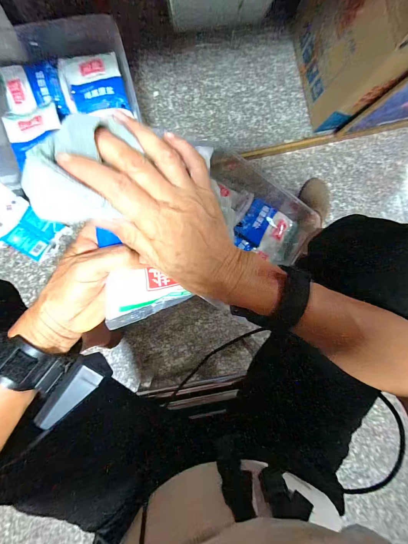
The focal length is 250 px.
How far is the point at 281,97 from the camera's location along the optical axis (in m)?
0.662

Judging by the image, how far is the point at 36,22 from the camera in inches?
21.26

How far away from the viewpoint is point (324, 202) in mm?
649

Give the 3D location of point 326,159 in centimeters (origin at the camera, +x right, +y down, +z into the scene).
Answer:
(33.9, -31.2, 68.2)

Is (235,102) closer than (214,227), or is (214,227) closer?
(214,227)

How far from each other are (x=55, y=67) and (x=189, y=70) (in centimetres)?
31.4

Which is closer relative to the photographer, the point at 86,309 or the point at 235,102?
the point at 86,309

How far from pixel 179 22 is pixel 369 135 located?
56.3 cm

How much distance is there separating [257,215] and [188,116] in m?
0.325

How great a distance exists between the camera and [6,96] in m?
0.533

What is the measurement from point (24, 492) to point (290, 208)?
670 mm

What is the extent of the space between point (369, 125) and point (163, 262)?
0.753 m

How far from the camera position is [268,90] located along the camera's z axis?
65.8 centimetres

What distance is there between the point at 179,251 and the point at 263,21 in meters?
0.782

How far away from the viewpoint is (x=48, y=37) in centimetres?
55.4

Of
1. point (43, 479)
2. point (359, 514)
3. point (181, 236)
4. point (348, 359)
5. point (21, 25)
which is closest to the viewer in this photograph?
point (181, 236)

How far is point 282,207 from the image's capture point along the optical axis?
0.617m

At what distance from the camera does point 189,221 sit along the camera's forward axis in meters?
0.187

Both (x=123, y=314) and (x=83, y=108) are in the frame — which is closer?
(x=123, y=314)

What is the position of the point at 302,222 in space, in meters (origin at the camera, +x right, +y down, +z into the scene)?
(0.242, -0.121, 0.606)

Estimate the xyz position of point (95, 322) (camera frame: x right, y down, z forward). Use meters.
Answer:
(-0.102, 0.048, 0.232)

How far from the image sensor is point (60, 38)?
0.562m

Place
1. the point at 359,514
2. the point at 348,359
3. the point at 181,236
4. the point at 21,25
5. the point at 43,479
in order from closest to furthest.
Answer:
the point at 181,236 < the point at 348,359 < the point at 43,479 < the point at 21,25 < the point at 359,514
